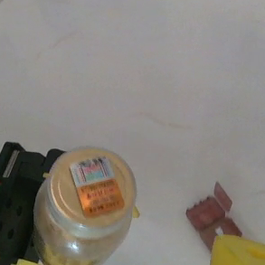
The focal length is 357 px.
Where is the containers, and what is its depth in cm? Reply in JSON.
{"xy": [209, 213], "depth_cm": 40.2}
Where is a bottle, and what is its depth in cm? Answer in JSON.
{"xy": [84, 208], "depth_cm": 15.1}
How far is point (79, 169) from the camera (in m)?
0.159
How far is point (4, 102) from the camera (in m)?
0.589
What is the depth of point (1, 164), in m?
0.247
